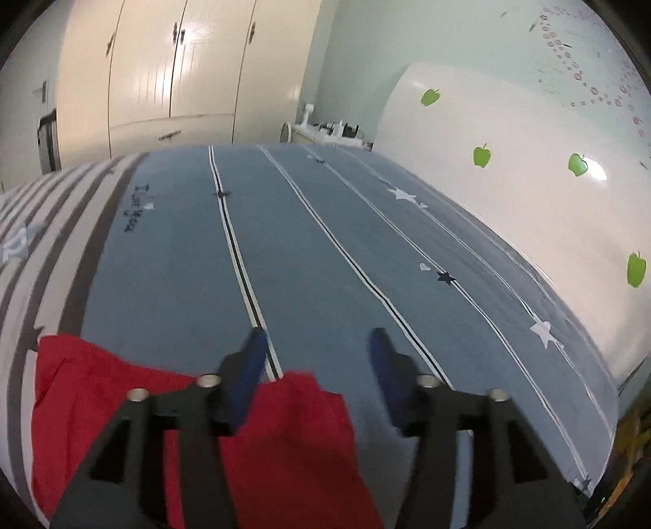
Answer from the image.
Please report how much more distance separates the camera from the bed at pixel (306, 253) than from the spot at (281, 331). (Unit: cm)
11.7
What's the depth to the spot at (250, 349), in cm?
9.6
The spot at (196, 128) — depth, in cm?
114.5
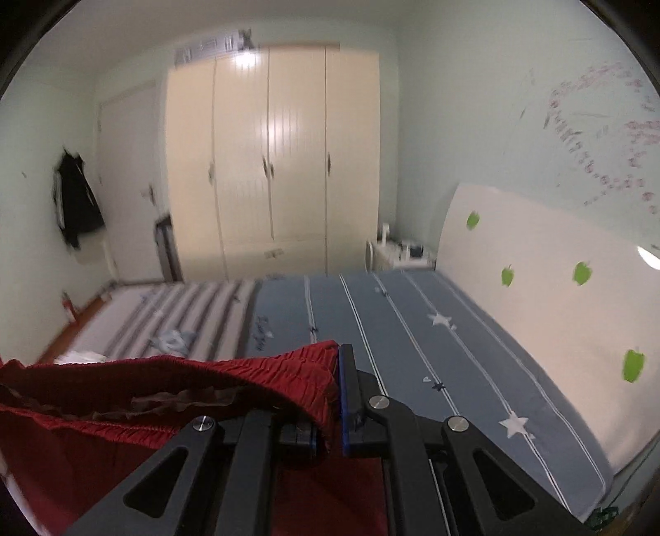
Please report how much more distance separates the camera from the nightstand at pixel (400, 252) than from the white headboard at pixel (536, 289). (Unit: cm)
81.5
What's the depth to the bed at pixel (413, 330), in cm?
90.3
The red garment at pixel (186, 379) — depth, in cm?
8.5
